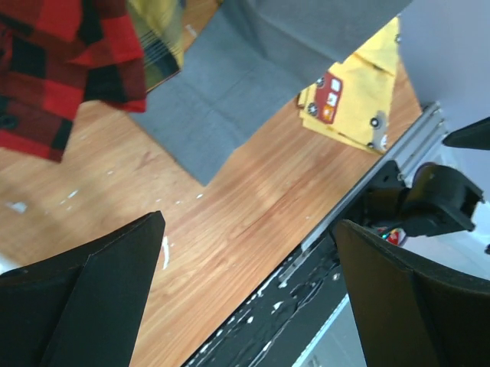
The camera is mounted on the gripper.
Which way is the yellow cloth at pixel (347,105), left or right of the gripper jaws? Right.
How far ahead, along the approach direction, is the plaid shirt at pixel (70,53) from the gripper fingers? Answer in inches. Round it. 4 in.
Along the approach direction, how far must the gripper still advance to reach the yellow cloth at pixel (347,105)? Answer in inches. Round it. 13 in.
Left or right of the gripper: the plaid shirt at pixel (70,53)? Left.
